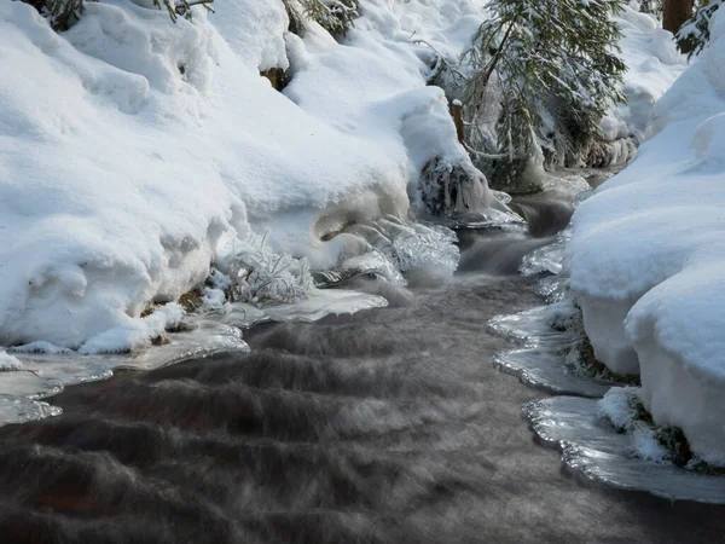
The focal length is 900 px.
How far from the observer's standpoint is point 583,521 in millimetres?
3600

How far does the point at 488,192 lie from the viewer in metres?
10.6

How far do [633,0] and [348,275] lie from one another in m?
18.8

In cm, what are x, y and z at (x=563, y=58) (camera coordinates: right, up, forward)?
(270, 286, 1209)

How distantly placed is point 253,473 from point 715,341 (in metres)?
2.02

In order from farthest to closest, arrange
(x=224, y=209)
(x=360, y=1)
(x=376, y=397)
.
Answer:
(x=360, y=1)
(x=224, y=209)
(x=376, y=397)

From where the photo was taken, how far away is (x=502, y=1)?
37.6 feet

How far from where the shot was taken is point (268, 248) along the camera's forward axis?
697 centimetres

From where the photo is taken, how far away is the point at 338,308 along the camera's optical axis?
6.81m

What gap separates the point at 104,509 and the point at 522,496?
1706mm

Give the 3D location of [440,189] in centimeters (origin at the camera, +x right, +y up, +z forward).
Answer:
(87, 92, 1007)

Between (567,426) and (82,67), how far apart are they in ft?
16.5

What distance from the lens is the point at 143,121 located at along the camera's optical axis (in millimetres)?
7449

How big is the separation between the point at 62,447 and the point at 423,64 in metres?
10.2

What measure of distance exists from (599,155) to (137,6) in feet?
29.8

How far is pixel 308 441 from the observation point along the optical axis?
14.0 ft

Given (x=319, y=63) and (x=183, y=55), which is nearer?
(x=183, y=55)

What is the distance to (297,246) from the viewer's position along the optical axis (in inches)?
298

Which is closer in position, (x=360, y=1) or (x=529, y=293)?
(x=529, y=293)

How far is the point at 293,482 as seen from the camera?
3832 millimetres

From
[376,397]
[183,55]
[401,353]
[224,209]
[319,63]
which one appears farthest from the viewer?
[319,63]

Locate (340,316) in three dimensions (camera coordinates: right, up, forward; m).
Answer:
(-0.16, -0.33, 6.64)

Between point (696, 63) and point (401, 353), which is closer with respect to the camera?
point (401, 353)
